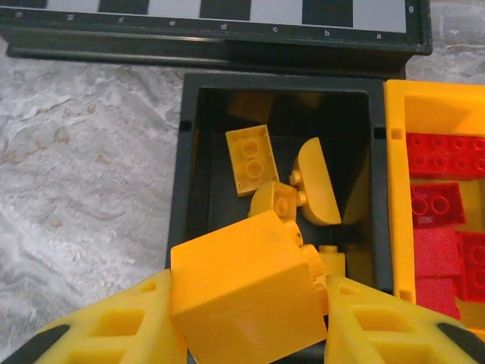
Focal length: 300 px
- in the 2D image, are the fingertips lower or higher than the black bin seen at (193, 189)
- The fingertips are lower in the 2D image.
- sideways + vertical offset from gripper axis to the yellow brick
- Jog 2 millimeters to the left and 15 millimeters up.
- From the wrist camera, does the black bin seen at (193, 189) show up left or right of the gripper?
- Left.
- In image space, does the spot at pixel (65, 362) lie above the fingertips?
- No.
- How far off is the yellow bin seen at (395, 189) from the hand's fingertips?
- Distance is 112 millimeters.
